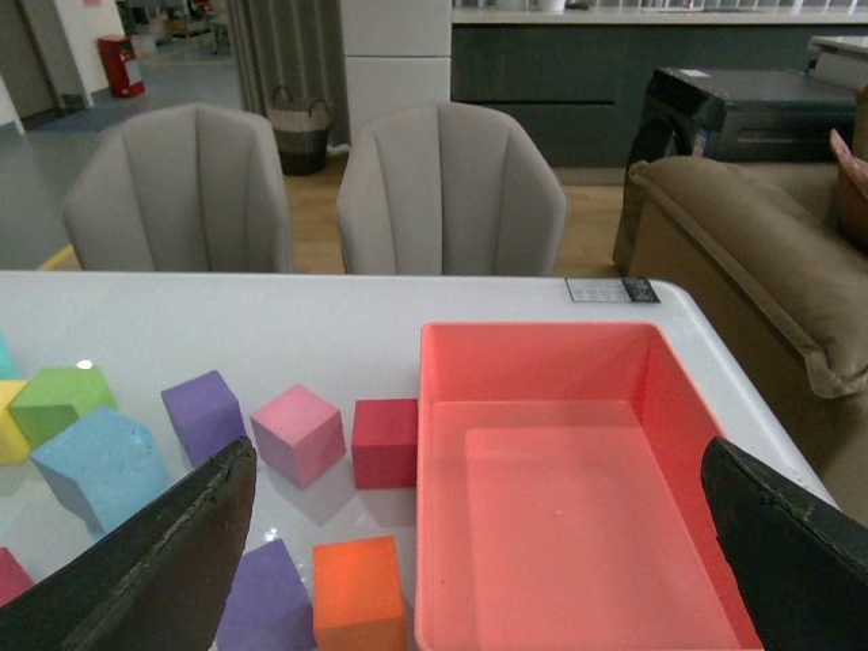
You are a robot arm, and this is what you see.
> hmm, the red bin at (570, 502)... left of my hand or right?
right
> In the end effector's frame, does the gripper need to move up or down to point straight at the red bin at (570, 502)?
down
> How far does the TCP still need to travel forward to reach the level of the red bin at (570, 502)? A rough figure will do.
0.29m
